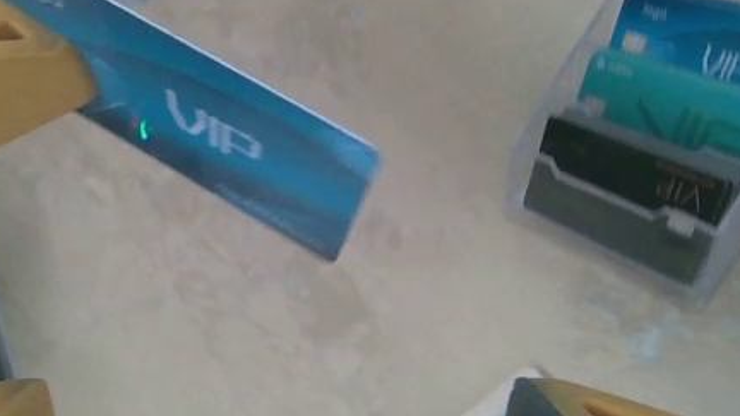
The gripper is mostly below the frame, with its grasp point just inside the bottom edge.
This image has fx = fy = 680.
(1) What distance lies between the blue credit card marked VIP at (197, 129) and the tips of the gripper, in cm? Round it.
Solution: roughly 6 cm
